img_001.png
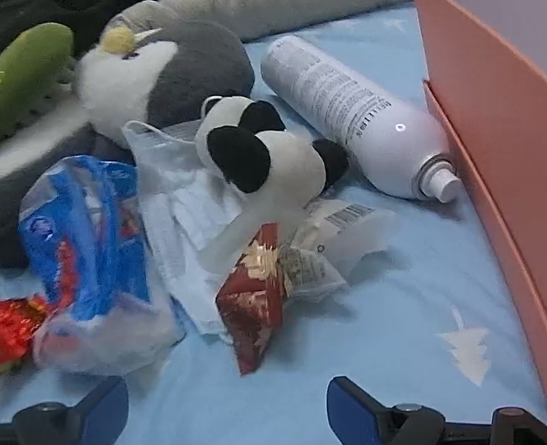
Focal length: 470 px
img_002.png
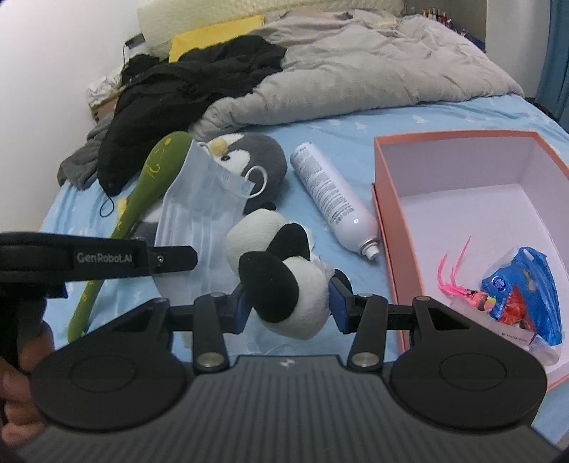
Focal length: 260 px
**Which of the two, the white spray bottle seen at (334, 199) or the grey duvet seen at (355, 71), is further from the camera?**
The grey duvet.

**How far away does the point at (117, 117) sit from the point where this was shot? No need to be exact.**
~536 mm.

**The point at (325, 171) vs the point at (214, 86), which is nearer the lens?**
The point at (325, 171).

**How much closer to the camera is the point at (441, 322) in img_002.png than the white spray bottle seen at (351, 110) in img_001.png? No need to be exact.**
225 mm.

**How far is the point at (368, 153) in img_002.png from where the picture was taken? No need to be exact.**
~474 mm.

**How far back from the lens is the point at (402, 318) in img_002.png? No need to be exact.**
~83 mm.

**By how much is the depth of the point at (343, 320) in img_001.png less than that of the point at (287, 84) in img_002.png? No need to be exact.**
308 mm.

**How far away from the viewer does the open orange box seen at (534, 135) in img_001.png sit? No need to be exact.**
~155 mm.

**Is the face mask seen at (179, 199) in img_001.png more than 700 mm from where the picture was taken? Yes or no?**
No.

